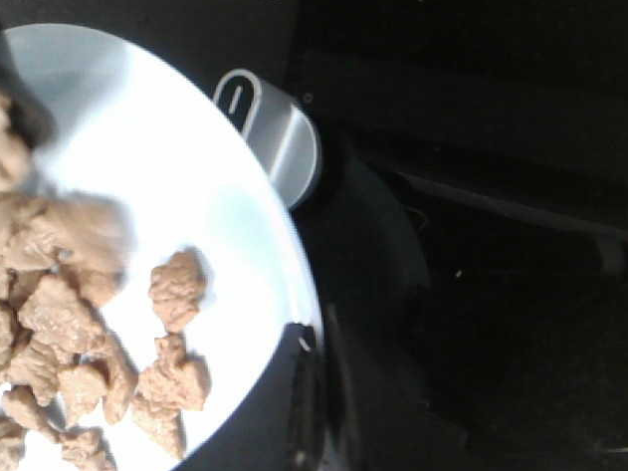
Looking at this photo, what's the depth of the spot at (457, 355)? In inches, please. Around 6.0 in.
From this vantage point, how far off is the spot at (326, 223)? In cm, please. Around 17.3 cm.
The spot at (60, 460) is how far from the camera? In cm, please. Around 16.2 cm.
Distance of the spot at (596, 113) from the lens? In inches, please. Around 5.5 in.
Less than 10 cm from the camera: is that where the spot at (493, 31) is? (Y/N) N.
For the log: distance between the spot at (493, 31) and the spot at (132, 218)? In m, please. Around 0.124 m.
